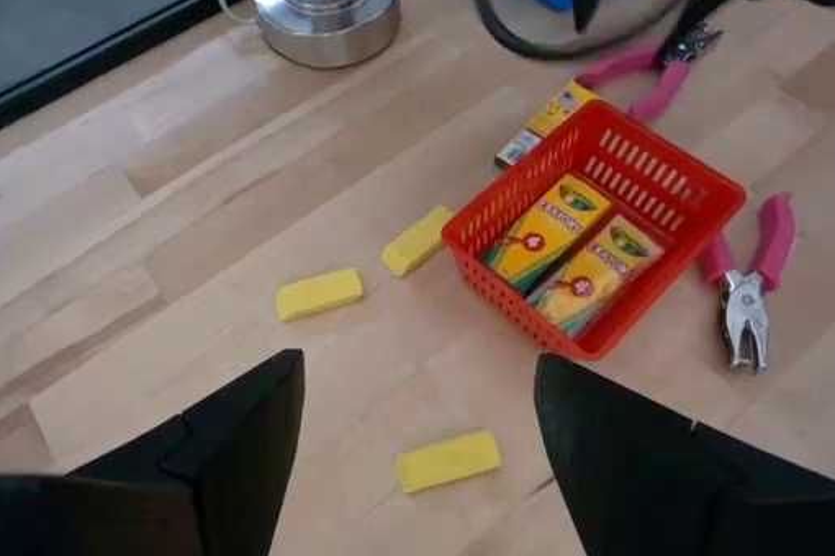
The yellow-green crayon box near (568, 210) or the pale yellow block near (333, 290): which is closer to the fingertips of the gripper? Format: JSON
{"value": "pale yellow block"}

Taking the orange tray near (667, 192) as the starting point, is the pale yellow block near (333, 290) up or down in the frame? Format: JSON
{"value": "down"}

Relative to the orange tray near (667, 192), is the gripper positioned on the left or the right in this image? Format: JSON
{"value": "left"}

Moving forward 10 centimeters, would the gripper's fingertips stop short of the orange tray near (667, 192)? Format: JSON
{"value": true}

